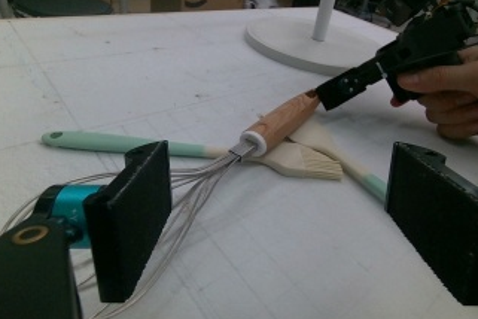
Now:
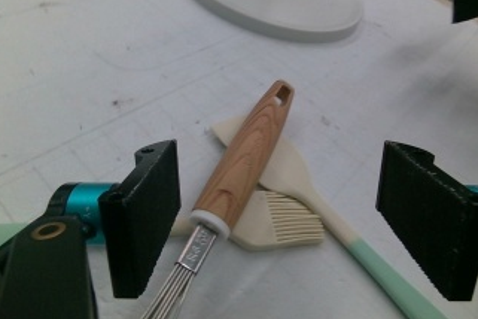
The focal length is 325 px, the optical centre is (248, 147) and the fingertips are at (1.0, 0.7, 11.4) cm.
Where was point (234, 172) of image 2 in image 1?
[270, 117]
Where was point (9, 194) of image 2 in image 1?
[131, 128]
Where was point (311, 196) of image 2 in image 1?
[333, 150]
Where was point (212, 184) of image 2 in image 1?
[256, 122]
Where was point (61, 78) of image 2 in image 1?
[164, 82]
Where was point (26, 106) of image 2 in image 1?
[142, 92]
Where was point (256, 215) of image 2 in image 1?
[289, 152]
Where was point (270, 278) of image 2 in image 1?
[299, 191]
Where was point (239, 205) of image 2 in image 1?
[273, 135]
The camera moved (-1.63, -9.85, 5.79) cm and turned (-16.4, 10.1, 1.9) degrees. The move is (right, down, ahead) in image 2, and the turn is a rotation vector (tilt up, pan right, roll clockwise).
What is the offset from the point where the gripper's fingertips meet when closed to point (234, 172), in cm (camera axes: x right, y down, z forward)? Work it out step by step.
Same point in image 1: (270, 117)
Lens distortion: small
With the camera's turn undone = (270, 117) rotated by (16.4, -10.1, -1.9) degrees = (209, 17)
Parallax in y = 17 − 172 = -155 px
Pixels from centre = 17 − 147 = -130 px
Depth = (focal length × move down − pixels from centre × move ahead) / parallax = (325 × (-9.85) − (-130) × 5.79) / (-155) = (-3201.25 − (-752.7)) / (-155) = -2448.55 / (-155) = 15.8 cm
Right of the camera = (x − centre x) × depth / focal length = (234 − 248) × 15.8 / 325 = -0.7 cm
Down from the camera = (y − centre y) × depth / focal length = (172 − 147) × 15.8 / 325 = 1.2 cm
Offset = (right, down, depth) − fingertips = (-0.7, 1.2, 15.8) − (1.0, 0.7, 11.4) = (-1.7, 0.5, 4.4) cm
If I closed now, would that point be between the fingertips? no
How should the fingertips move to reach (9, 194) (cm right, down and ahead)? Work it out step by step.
Same point in image 1: (131, 128)
Lens distortion: small
With the camera's turn undone = (131, 128) rotated by (16.4, -10.1, -1.9) degrees = (48, 30)
Parallax in y = 30 − 194 = -164 px
Pixels from centre = 30 − 147 = -117 px
Depth = (focal length × move down − pixels from centre × move ahead) / parallax = (325 × (-9.85) − (-117) × 5.79) / (-164) = (-3201.25 − (-677.43)) / (-164) = -2523.82 / (-164) = 15.4 cm
Right of the camera ≈ -11.5 cm
Down from the camera ≈ 2.3 cm
Offset = (right, down, depth) − fingertips = (-11.5, 2.3, 15.4) − (1.0, 0.7, 11.4) = (-12.5, 1.6, 4.0) cm
If I closed now, would that point be between the fingertips? no
